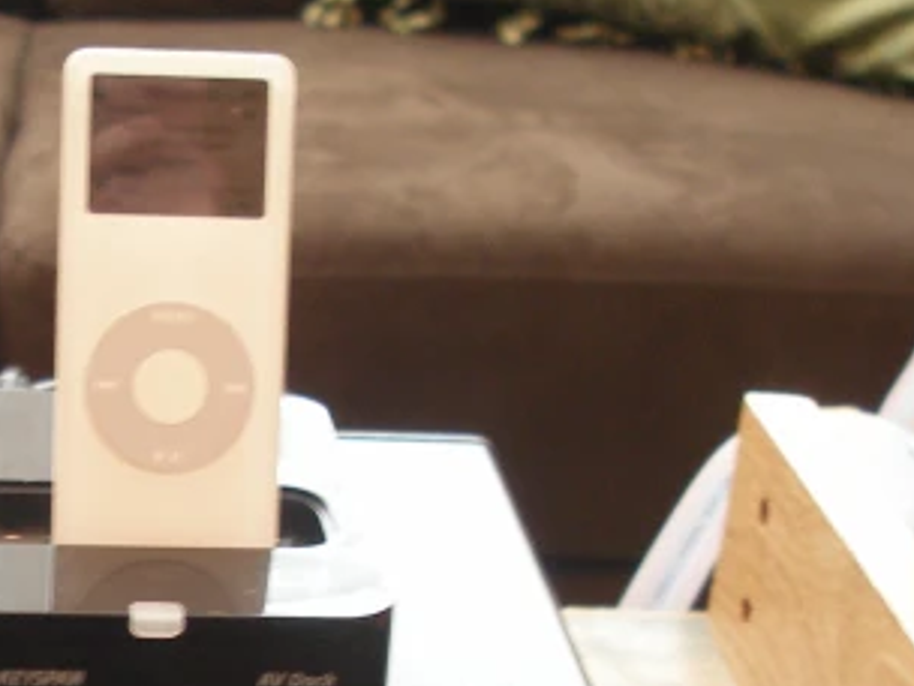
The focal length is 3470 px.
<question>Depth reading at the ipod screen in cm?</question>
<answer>About 57.9 cm.</answer>
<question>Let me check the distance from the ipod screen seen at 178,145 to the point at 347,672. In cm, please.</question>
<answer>About 9.2 cm.</answer>
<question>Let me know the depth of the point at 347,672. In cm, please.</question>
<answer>About 57.9 cm.</answer>
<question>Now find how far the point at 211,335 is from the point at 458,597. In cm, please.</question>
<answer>About 8.0 cm.</answer>
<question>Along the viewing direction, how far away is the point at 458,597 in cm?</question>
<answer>About 63.3 cm.</answer>
